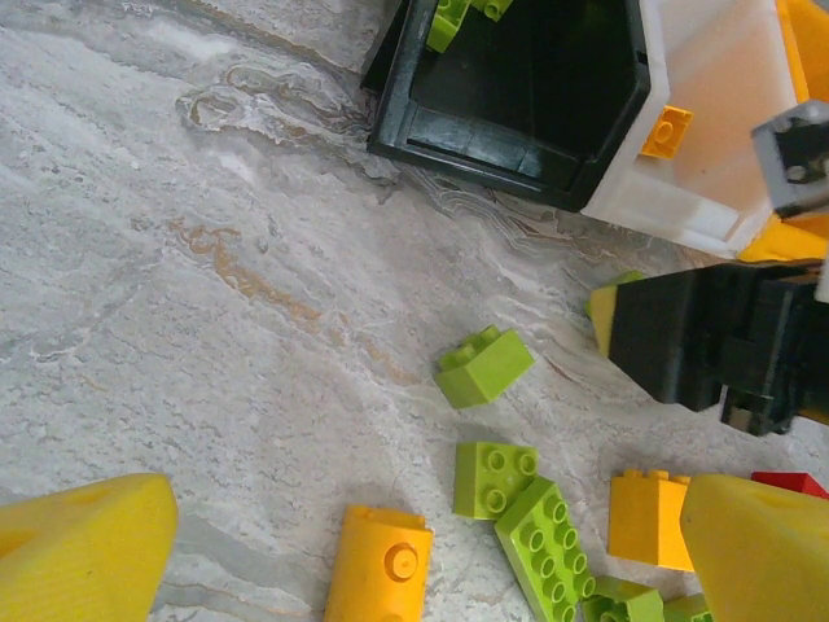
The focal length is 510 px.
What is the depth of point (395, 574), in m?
0.178
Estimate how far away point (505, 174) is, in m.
0.248
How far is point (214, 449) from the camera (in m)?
0.193
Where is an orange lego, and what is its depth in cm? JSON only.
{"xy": [378, 586], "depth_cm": 17.8}
